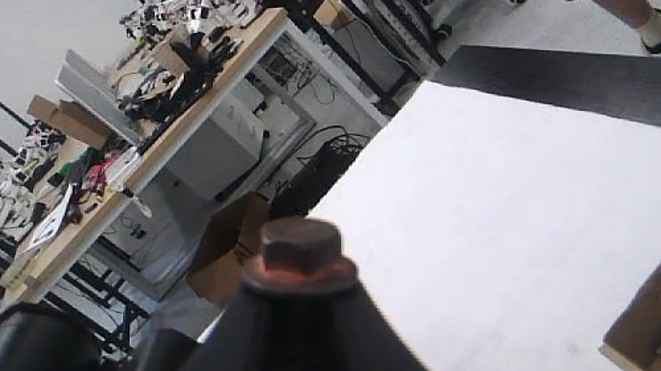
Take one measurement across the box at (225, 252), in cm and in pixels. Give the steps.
True size ≈ 42.9 cm
Endpoints: (204, 296), (256, 192)
Size in pixels = √((256 - 204)² + (296 - 192)²) = 116 px
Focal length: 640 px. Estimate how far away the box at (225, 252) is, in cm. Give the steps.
Distance from the camera = focal length × true size / size in pixels = 640 × 42.9 / 116 = 236.7 cm
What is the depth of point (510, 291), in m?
0.535
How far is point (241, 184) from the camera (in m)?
3.399
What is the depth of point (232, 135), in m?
3.339
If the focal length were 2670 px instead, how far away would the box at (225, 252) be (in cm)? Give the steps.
Distance from the camera = focal length × true size / size in pixels = 2670 × 42.9 / 116 = 987.4 cm
